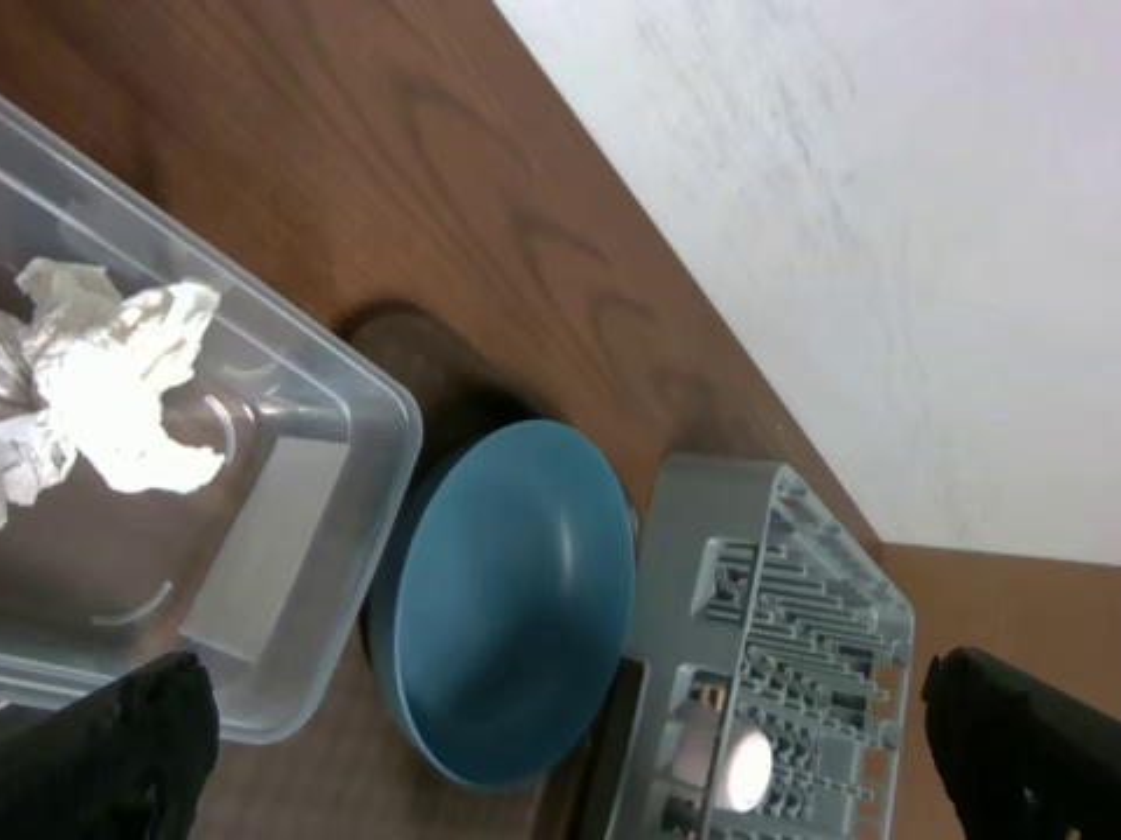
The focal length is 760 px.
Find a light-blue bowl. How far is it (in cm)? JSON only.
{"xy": [500, 603], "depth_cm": 47.4}
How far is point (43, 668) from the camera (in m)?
0.210
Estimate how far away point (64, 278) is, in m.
0.229
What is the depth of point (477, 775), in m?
0.396
